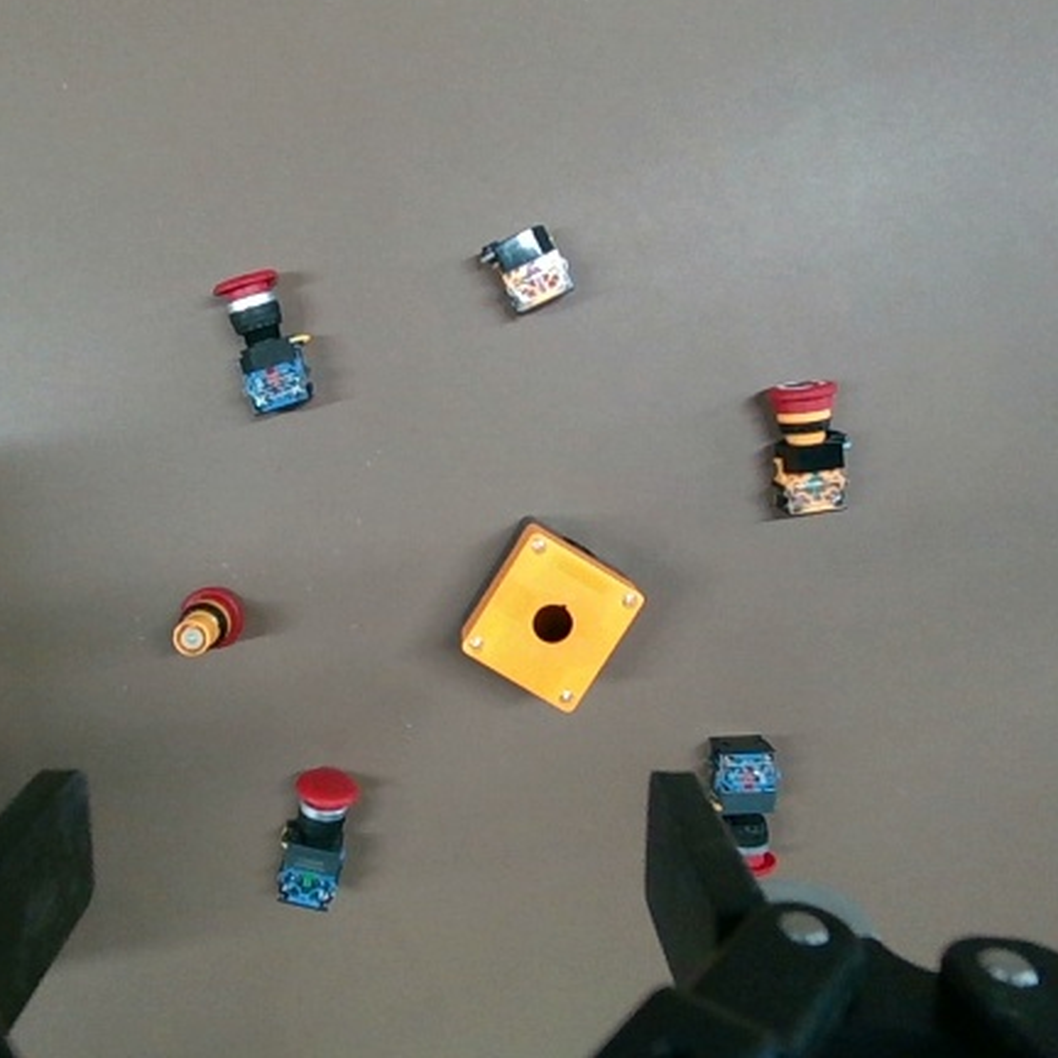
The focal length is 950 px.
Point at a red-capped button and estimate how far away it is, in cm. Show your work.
Location: (329, 789)
Endpoints: (297, 789), (358, 789)
Span in the image = 358 − 297 = 61 px
Real span ≈ 3.7 cm
Distance from the camera = focal length × real span ÷ span in the image = 950 × 3.7 ÷ 61 = 57.6 cm
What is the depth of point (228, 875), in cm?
60.1
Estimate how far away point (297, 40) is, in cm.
53.9
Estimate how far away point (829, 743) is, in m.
0.586
